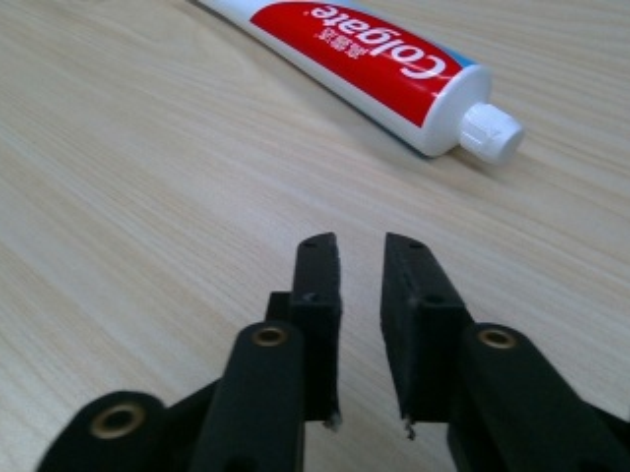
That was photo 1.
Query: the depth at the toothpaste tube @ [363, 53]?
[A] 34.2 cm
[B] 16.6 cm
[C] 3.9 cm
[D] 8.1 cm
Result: B
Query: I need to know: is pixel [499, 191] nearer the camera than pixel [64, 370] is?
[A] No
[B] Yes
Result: A
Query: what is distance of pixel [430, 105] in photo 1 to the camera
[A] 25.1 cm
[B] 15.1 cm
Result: B
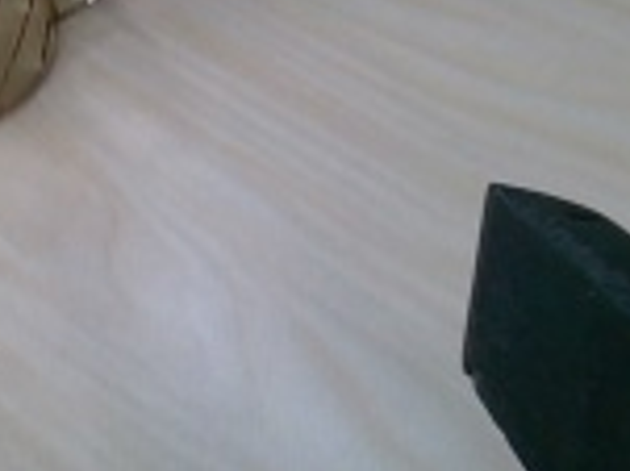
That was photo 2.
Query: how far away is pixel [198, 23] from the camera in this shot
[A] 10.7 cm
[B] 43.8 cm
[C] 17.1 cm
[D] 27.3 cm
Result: D
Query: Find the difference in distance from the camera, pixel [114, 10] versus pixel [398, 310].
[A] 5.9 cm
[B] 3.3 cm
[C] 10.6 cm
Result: A
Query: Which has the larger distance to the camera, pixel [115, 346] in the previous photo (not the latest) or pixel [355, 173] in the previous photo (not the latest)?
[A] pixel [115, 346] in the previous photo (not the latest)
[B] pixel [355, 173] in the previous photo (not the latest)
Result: B
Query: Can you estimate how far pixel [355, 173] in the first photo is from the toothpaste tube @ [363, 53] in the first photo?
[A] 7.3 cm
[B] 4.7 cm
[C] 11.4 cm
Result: B
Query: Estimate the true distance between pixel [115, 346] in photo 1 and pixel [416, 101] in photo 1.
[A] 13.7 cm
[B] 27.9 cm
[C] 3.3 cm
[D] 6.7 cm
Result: A
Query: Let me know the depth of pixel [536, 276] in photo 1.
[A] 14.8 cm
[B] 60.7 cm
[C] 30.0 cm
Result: A
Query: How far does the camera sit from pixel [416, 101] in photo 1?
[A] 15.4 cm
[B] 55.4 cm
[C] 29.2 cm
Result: A
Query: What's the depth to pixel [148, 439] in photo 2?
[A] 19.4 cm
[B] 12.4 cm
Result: A
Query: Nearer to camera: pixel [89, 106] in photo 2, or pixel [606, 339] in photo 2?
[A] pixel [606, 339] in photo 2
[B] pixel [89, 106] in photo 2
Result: A
